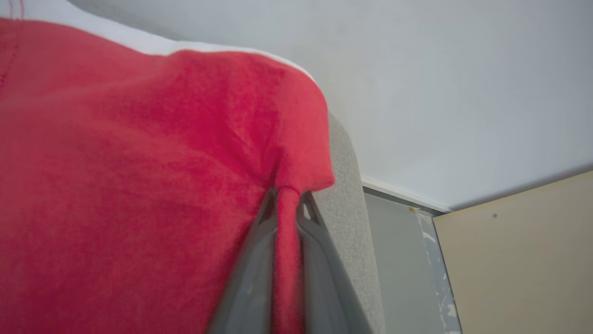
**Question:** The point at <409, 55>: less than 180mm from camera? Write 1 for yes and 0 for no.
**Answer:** 0

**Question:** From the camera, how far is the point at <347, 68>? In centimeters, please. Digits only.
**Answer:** 33.4

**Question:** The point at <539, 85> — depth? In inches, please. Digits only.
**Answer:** 13.5

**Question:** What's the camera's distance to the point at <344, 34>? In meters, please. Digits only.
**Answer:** 0.294

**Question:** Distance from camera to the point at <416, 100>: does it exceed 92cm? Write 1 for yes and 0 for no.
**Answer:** 0

